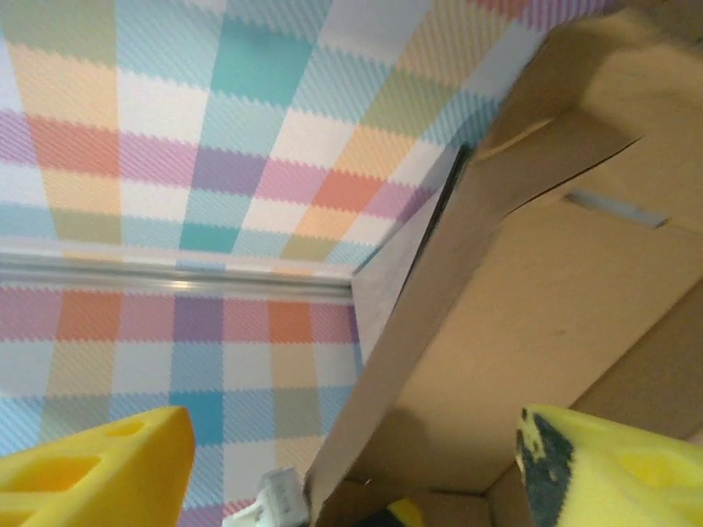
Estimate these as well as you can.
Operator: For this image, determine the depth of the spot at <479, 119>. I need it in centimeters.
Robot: Maybe 53.5cm.
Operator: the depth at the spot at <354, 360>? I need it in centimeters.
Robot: The depth is 87.8cm.
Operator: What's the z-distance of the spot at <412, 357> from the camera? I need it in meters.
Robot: Estimated at 0.201m.
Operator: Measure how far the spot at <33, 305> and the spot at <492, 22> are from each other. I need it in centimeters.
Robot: Around 76.2cm.
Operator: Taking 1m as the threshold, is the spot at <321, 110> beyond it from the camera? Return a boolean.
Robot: false
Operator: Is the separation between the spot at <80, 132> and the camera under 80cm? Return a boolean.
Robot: true
